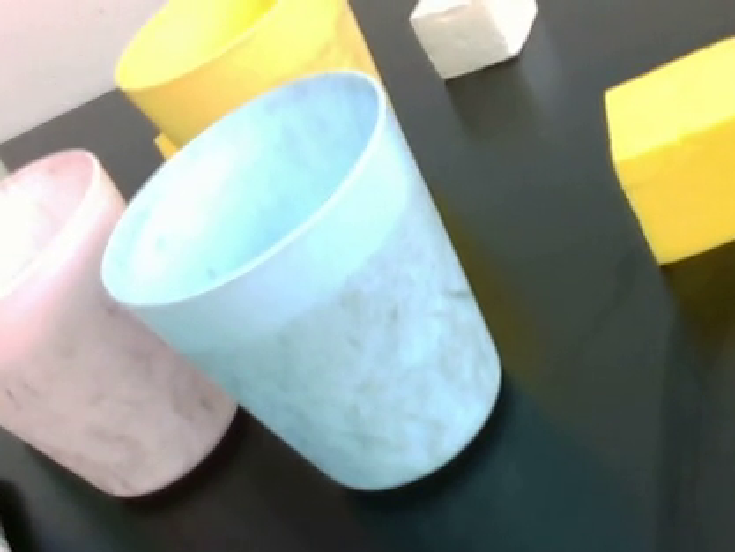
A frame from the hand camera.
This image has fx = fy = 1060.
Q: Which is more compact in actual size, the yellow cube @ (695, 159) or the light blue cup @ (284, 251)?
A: yellow cube
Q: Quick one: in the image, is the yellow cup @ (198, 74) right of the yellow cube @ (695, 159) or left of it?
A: left
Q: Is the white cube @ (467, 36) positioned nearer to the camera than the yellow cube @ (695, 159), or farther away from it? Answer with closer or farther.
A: farther
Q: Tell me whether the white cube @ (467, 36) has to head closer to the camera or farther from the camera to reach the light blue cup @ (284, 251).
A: closer
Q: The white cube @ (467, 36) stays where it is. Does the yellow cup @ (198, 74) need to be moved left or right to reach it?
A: right
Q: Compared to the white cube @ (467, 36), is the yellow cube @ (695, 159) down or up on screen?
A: down
